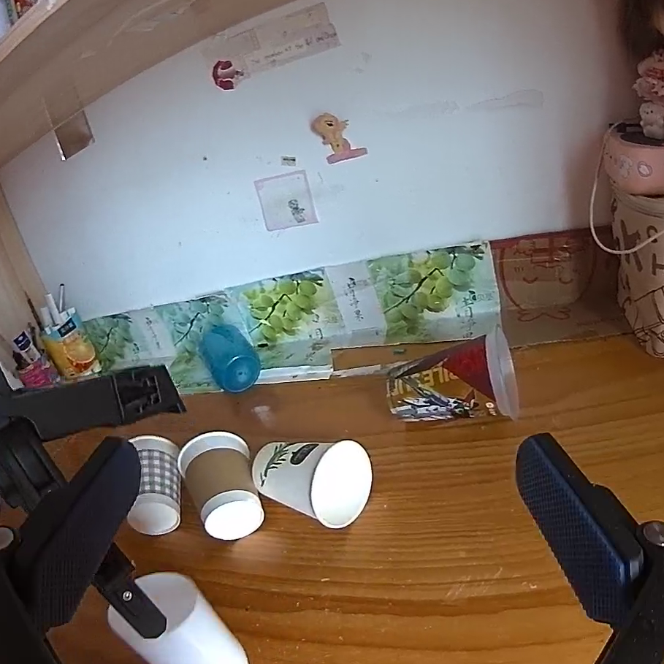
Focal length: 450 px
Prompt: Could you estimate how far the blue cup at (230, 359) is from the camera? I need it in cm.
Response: Looks like 56.0 centimeters.

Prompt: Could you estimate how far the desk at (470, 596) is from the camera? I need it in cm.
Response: Looks like 25.3 centimeters.

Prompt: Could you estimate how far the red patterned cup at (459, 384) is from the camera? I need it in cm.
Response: Looks like 37.1 centimeters.

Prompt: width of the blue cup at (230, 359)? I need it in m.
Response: About 0.067 meters across.

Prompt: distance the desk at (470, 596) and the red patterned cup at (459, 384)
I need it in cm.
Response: approx 17.8 centimeters

